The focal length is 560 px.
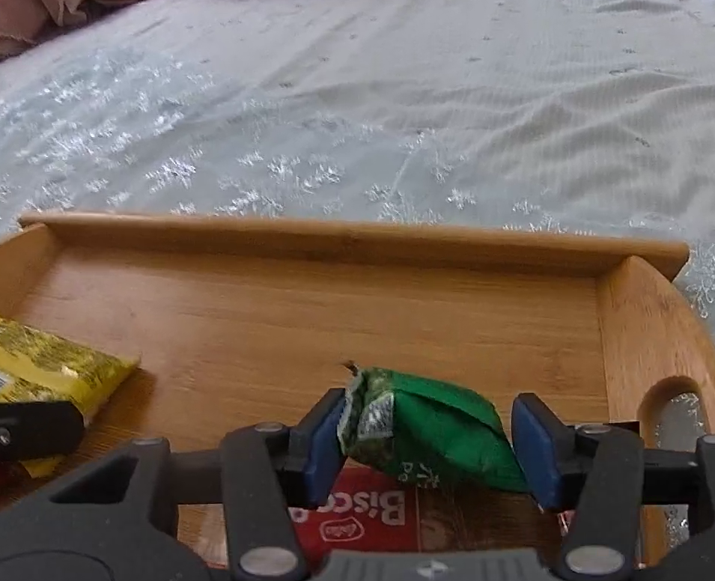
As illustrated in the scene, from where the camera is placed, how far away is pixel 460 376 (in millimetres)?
204

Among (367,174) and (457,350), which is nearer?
(457,350)

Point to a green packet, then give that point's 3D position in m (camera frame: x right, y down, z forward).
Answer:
(433, 427), at (0.019, 0.035, 0.137)

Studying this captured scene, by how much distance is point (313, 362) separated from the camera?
0.218 meters

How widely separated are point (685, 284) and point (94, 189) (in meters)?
0.374

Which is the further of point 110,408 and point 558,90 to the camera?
point 558,90

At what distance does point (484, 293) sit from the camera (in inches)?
9.22

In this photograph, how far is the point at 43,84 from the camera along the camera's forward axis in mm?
596

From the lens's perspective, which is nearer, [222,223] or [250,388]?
[250,388]

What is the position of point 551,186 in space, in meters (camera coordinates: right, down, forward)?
(0.111, -0.060, 0.304)

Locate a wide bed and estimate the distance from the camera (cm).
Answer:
[517, 105], 38.4 cm

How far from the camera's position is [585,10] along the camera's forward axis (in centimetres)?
61.5

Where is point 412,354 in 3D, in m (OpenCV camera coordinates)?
(0.021, 0.025, 0.215)

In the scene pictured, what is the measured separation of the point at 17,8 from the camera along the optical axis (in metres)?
0.939

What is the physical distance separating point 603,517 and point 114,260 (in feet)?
0.924

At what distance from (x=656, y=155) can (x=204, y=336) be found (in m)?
0.295

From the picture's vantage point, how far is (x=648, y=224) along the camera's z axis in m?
0.270

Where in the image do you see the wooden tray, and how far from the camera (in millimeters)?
[320,237], 258 millimeters

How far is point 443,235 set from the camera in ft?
0.802
